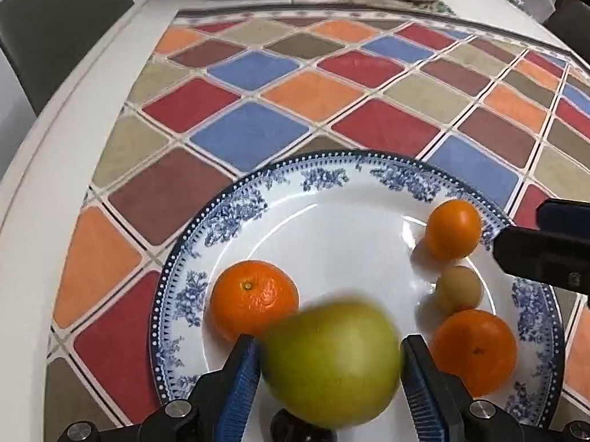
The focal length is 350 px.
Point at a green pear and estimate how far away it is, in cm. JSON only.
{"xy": [331, 362], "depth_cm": 8.8}
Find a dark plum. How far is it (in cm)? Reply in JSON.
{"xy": [303, 437], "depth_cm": 12.0}
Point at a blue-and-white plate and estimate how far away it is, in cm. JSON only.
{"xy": [231, 221], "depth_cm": 18.7}
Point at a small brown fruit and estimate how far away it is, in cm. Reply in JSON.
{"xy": [457, 290], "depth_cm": 16.6}
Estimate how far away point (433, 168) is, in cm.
21.8
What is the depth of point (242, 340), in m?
0.108
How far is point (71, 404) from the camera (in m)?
0.132
